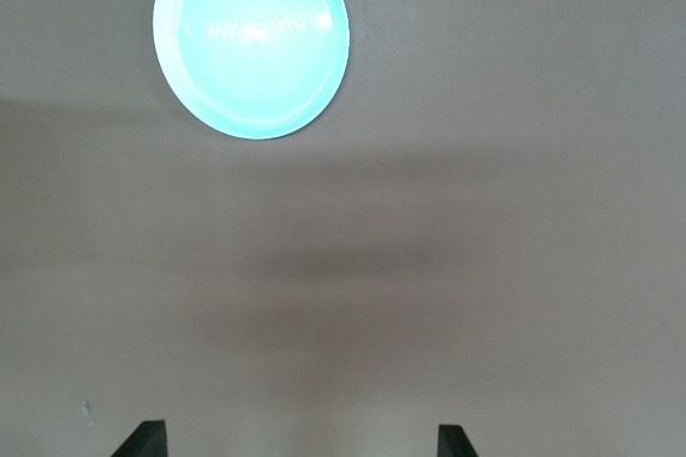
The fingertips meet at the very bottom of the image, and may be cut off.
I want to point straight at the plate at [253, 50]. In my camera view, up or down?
That's a move up.
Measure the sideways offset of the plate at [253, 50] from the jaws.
Roughly 0.069 m to the left for the plate at [253, 50].
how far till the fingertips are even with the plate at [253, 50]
0.320 m more.
